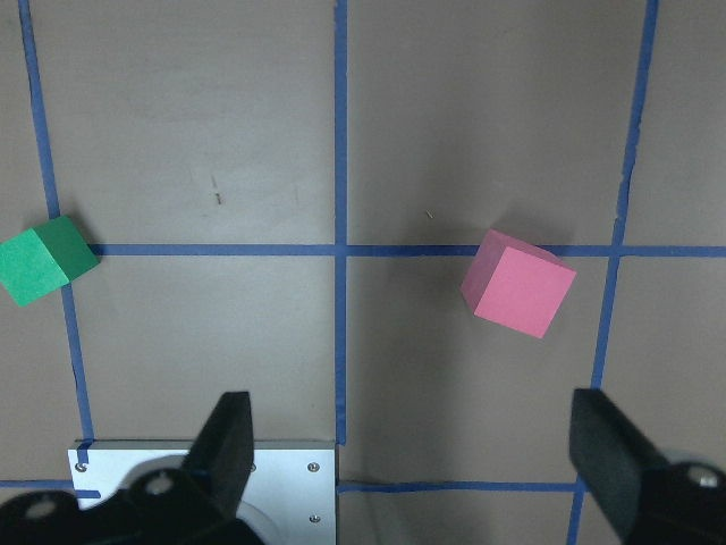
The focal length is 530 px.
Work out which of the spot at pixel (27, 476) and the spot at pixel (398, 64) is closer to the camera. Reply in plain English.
The nearer to the camera, of the spot at pixel (27, 476) and the spot at pixel (398, 64), is the spot at pixel (398, 64).
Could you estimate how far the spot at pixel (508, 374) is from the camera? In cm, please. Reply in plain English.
The distance from the camera to the spot at pixel (508, 374) is 49.0 cm.
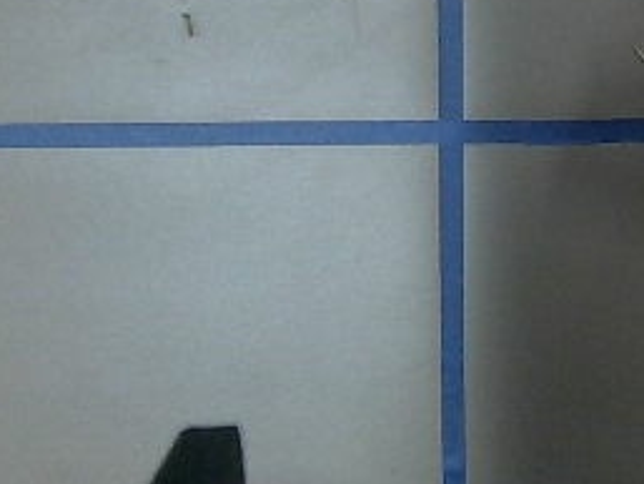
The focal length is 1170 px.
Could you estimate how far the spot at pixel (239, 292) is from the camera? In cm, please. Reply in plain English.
The distance from the camera to the spot at pixel (239, 292) is 49.6 cm.
